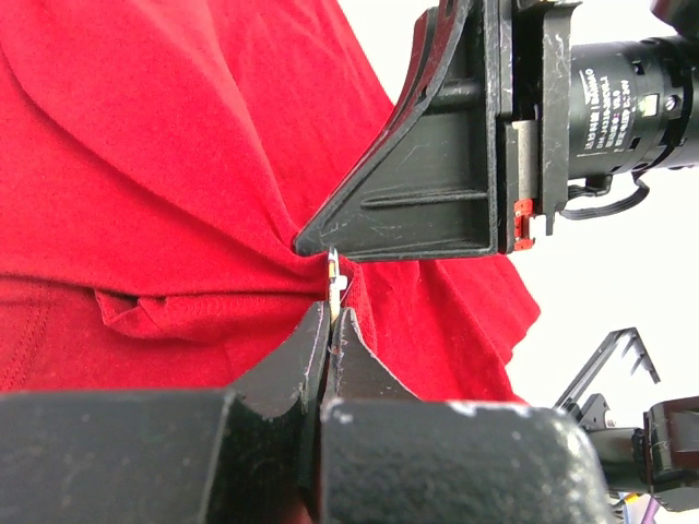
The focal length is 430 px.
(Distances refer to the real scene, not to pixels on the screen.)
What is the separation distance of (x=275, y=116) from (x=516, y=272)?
328 mm

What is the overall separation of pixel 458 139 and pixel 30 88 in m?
0.202

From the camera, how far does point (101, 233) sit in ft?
0.638

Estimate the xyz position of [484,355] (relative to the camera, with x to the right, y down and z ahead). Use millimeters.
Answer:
(118, 76, 368)

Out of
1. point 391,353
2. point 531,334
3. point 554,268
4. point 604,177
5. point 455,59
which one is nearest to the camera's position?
point 455,59

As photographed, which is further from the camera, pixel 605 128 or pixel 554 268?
pixel 554 268

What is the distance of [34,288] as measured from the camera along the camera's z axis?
190 millimetres

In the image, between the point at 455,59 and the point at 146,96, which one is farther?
the point at 146,96

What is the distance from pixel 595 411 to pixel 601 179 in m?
0.437

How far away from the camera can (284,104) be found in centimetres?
36.5

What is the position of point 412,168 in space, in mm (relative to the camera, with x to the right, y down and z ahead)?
(26, -39, 169)

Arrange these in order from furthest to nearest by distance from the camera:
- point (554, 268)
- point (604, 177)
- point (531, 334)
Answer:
1. point (554, 268)
2. point (531, 334)
3. point (604, 177)

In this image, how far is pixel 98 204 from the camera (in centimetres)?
19.8

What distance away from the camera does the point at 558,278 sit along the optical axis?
58.3 centimetres

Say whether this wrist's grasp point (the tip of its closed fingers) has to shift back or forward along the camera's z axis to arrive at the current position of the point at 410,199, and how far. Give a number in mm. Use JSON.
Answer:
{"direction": "forward", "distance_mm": 20}

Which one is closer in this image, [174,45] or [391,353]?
[174,45]

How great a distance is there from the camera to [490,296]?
1.488 ft

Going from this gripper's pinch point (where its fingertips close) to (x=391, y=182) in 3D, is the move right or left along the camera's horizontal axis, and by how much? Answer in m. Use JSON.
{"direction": "right", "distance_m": 0.022}

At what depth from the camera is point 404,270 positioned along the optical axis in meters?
0.373

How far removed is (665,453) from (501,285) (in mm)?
208

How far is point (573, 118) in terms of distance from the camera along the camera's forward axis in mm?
157

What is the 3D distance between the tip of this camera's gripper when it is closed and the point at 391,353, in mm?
203

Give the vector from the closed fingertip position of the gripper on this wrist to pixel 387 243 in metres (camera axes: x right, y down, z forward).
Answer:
(0.021, -0.026, 0.026)

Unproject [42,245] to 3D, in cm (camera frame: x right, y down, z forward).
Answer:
(-13.5, -1.0, 18.8)

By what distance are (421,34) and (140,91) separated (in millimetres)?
130

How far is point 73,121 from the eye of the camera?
0.198m
